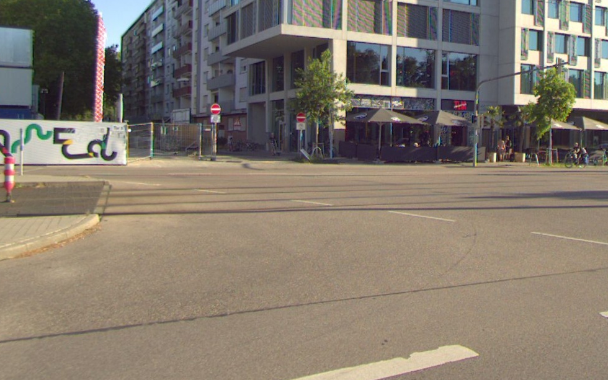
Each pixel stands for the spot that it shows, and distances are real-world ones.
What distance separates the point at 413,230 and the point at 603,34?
51823mm

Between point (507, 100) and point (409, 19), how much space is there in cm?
1146

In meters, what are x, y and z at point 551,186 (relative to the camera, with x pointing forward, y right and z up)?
(15.42, 6.48, 0.06)

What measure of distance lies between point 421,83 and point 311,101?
11320 mm

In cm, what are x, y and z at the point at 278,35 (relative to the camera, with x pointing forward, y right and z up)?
(4421, -178, 1086)

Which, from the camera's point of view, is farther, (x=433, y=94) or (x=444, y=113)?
(x=433, y=94)

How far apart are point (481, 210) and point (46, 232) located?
6.90 meters

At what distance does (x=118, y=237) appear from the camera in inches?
311

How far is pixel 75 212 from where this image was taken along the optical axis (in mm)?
9108

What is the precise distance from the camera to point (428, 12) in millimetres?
46200

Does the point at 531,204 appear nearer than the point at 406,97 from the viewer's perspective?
Yes

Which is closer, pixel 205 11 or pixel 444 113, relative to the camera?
pixel 444 113

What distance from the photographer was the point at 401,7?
149 ft

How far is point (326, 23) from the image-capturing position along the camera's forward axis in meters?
42.8

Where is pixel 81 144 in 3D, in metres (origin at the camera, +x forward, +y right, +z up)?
(31.23, -10.76, 2.19)

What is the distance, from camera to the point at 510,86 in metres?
47.5

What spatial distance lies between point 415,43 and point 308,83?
11.4m

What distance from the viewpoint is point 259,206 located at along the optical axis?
36.2ft

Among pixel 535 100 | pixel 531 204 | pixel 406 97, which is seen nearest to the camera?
pixel 531 204

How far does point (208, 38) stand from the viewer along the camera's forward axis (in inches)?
2998

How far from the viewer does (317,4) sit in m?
42.7

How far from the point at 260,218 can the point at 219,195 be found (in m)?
3.49

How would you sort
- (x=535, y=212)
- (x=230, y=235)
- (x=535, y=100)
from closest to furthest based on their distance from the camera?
(x=230, y=235) < (x=535, y=212) < (x=535, y=100)
